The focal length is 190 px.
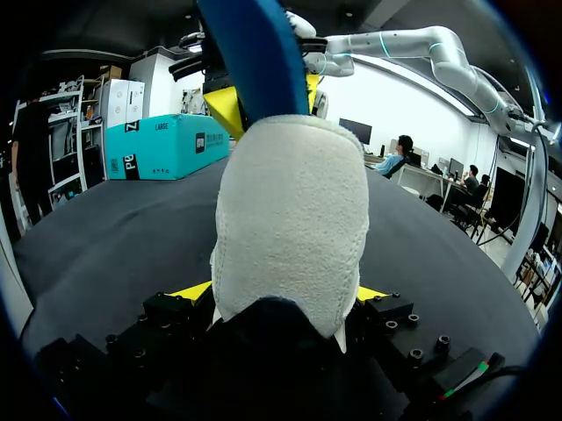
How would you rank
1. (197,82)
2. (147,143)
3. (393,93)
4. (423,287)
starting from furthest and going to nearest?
(197,82), (393,93), (147,143), (423,287)

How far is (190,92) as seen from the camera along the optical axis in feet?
8.783

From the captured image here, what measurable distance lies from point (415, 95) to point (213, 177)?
13.643 feet

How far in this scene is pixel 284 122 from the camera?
0.196ft

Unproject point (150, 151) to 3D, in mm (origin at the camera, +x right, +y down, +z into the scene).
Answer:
(-304, -150, 342)

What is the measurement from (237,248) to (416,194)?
110.91 inches

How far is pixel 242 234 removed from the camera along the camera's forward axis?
2.44 inches

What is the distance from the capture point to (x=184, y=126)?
0.355m

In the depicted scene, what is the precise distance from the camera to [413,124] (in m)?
2.619

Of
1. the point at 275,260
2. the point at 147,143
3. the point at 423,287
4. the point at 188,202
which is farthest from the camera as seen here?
the point at 147,143

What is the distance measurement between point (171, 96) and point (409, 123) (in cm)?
469.3

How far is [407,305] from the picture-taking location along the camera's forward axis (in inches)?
2.42

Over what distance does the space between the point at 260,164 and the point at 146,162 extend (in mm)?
447

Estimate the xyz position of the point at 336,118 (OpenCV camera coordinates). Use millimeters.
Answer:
(976, -1640, 2756)

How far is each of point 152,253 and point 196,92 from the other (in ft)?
12.272

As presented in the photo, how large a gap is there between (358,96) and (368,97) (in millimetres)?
193

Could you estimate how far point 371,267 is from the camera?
0.562ft

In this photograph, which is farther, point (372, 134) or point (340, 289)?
point (372, 134)

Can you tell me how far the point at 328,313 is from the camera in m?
0.061

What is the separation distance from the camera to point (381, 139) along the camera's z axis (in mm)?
2825

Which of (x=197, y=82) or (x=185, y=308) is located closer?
(x=185, y=308)

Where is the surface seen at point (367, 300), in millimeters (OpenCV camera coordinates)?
(41, 40, 73)

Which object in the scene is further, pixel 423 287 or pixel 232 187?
pixel 423 287
